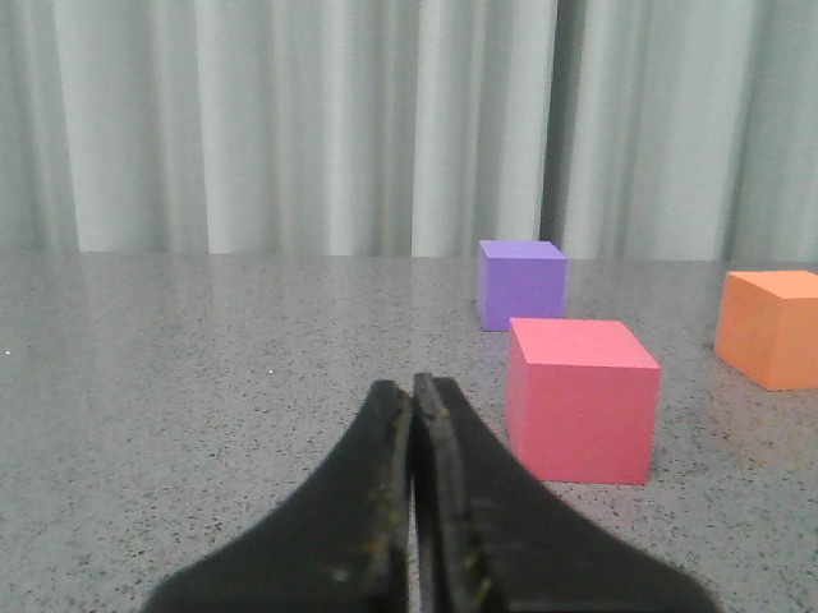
Input: What gripper opening do I need for the pinkish-red cube at <582, 400>?
(a) 7.4 centimeters
(b) 4.5 centimeters
Output: a
Input: What depth does the camera see the pinkish-red cube at <582, 400> at?
(a) 28.6 centimeters
(b) 40.1 centimeters
(c) 56.3 centimeters
Output: a
Input: Which is the closer of the two, the purple cube at <520, 285> or the orange cube at <770, 327>?
(a) the orange cube
(b) the purple cube
Output: a
Input: Next, the distance between the orange cube at <770, 327> and the purple cube at <520, 285>.
(a) 27.8 centimeters
(b) 16.6 centimeters
Output: b
